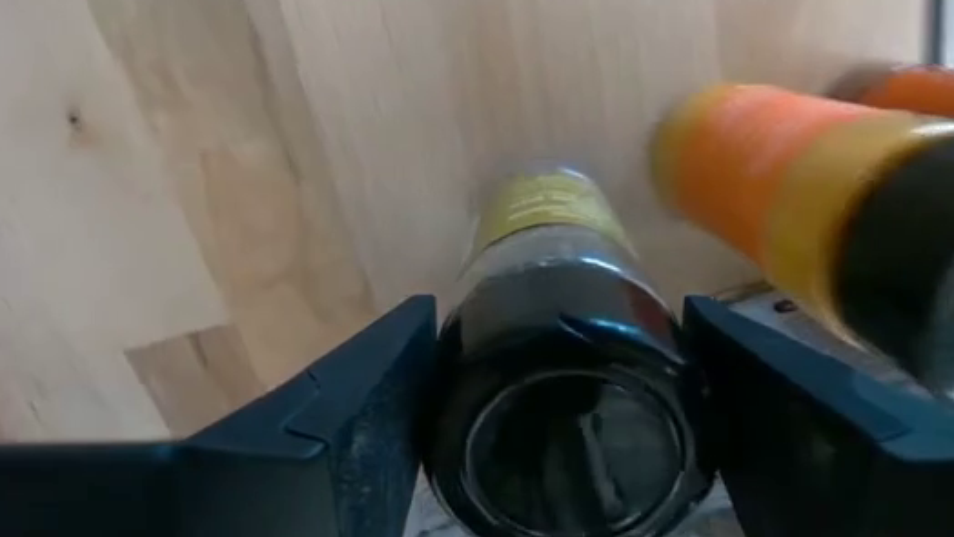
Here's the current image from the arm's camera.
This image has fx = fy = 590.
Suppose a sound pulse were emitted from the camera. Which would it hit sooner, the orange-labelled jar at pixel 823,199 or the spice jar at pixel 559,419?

the spice jar

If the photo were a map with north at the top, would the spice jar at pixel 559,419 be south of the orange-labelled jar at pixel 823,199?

yes

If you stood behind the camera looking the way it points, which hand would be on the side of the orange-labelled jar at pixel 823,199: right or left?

right

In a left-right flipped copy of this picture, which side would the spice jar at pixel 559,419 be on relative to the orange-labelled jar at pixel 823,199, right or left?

right

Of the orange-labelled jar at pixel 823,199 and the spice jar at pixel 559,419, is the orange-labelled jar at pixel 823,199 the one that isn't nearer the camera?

yes

